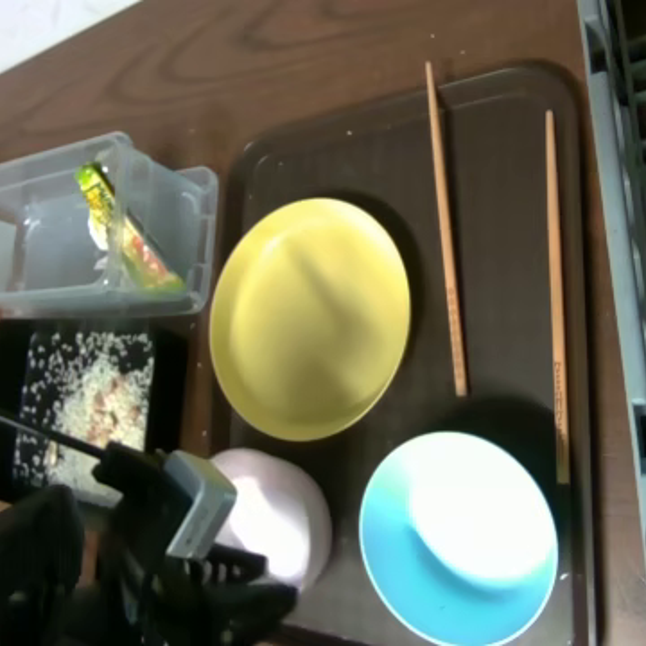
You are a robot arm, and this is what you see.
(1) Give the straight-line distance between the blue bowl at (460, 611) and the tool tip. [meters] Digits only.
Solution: 0.297
